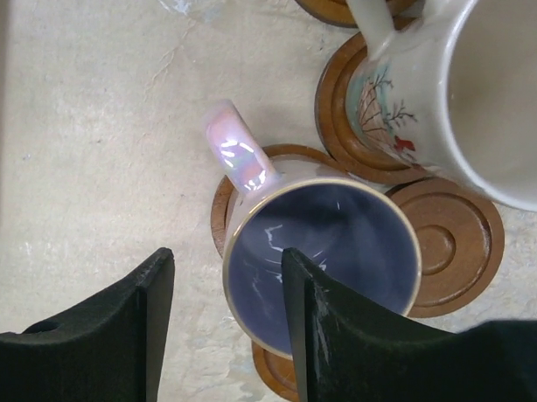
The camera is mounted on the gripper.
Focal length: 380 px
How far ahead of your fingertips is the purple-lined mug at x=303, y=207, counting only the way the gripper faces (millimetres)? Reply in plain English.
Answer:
Roughly 86 millimetres.
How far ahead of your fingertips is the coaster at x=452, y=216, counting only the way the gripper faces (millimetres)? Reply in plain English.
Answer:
Roughly 91 millimetres.
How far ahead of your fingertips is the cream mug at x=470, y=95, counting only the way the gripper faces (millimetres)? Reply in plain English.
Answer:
Roughly 122 millimetres.
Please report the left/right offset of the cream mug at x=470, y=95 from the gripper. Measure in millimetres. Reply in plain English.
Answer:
Close to 149 millimetres right.
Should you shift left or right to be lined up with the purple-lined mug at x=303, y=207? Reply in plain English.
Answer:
Easy: right.
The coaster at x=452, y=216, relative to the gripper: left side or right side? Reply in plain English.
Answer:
Right, judging by the image.
